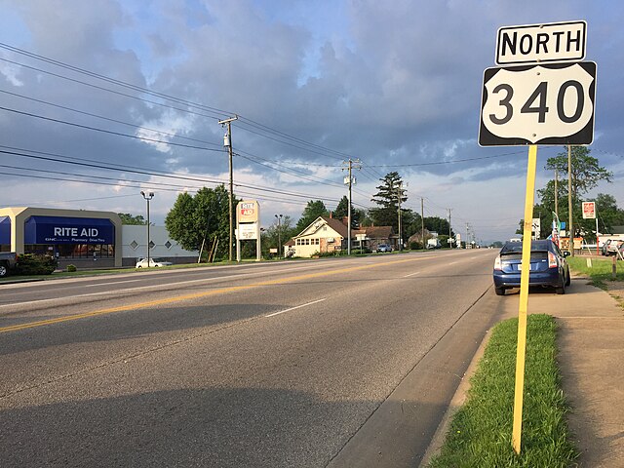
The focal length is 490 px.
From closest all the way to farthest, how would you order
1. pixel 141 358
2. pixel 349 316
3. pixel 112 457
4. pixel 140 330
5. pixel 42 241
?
pixel 112 457 < pixel 141 358 < pixel 140 330 < pixel 349 316 < pixel 42 241

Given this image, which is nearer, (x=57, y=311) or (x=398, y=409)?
(x=398, y=409)

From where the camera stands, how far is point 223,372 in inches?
241

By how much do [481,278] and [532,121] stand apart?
17078 millimetres

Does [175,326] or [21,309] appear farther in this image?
[21,309]

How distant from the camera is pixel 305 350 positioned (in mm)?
7309

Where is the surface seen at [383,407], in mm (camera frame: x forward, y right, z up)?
(5082, 749, -1809)

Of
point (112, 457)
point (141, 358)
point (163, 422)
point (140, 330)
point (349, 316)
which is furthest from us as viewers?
point (349, 316)

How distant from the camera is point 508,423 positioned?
13.2 ft

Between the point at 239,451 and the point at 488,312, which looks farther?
the point at 488,312

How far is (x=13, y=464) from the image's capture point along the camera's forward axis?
12.3 ft

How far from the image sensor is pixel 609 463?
11.5 ft

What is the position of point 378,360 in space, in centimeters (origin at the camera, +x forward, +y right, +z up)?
(686, 94, -178)

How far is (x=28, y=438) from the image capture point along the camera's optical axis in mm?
4215

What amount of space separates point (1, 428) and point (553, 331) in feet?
25.0

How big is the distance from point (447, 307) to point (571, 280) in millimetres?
9106

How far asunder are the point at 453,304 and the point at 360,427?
8.38m

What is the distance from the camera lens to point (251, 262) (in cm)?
4166

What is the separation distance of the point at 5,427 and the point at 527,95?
534cm

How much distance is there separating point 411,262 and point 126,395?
27.9 m

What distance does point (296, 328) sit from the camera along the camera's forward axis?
29.5 ft

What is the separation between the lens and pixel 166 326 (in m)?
9.05

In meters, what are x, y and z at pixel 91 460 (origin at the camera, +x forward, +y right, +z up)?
(3.84, -1.74, -1.79)
